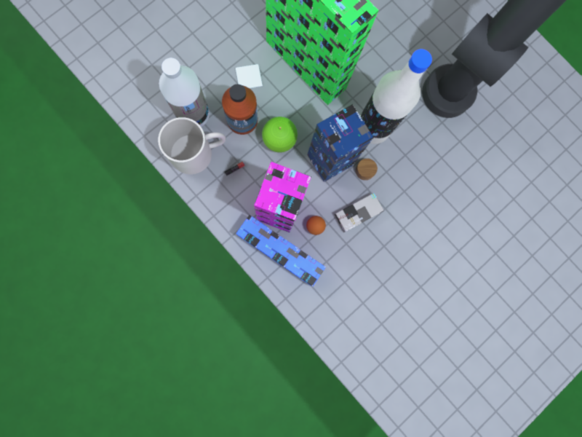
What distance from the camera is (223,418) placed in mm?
1669

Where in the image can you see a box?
(338, 143)

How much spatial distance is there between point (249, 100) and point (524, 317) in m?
0.715

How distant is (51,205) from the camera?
1741mm

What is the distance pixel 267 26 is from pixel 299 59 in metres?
0.096

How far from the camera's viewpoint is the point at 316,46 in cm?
78.8

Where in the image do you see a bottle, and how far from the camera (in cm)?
[395, 97], 73.3 cm

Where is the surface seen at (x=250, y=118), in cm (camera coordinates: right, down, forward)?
(-7.9, -19.6, 85.4)

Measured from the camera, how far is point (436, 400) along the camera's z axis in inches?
34.58

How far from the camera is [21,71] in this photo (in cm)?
180.6

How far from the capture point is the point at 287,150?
2.946 feet

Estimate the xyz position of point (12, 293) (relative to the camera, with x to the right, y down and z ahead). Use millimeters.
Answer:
(-1079, 289, 1690)

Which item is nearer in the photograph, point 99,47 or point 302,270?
point 302,270

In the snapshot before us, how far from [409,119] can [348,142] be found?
0.925 feet

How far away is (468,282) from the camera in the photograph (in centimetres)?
91.3

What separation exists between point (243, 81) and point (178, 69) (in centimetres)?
24.0

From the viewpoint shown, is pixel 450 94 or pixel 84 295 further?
pixel 84 295

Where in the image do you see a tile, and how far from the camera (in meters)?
(249, 76), 0.944 meters

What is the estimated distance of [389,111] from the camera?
2.504 ft

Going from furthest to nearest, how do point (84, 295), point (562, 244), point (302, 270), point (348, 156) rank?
1. point (84, 295)
2. point (562, 244)
3. point (302, 270)
4. point (348, 156)
